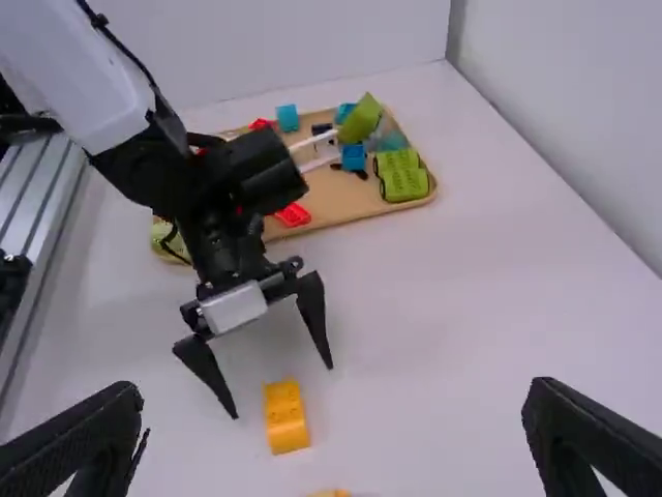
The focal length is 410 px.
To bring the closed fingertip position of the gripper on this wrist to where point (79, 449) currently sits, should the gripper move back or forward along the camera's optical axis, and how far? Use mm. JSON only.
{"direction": "back", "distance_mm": 22}

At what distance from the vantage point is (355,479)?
32.3 cm

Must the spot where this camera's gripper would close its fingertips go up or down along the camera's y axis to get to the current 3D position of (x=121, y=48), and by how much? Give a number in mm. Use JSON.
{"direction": "up", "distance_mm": 179}

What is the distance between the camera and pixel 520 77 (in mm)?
625

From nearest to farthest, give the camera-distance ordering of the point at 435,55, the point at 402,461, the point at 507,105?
the point at 402,461 → the point at 507,105 → the point at 435,55

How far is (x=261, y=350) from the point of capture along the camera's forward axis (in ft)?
1.339

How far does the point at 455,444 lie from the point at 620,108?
1.376 ft

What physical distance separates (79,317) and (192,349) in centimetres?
22.4

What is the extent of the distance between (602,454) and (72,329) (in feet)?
1.652

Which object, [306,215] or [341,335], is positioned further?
[306,215]

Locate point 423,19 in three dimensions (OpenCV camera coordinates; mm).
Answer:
(168, -432, 743)

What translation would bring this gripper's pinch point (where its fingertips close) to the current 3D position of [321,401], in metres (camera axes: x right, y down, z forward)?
(-0.011, 0.099, 0.273)

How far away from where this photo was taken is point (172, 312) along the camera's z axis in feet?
1.470

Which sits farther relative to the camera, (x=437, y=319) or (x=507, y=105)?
(x=507, y=105)

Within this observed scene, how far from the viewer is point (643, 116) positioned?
436 mm

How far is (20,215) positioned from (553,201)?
694 mm

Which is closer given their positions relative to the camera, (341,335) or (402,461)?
(402,461)

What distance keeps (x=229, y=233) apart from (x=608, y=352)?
362 mm

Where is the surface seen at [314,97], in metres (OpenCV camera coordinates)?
(-0.032, -0.287, 0.748)

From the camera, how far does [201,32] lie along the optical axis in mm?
685

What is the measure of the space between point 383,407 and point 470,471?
3.31 inches

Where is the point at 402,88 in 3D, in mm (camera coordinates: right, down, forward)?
(129, -302, 741)

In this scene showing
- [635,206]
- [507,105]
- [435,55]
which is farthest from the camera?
[435,55]

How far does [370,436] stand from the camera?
13.54 inches

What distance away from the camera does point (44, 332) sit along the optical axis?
44.4 centimetres

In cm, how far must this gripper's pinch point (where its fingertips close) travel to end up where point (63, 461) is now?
5.4

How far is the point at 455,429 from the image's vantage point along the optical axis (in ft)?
1.122
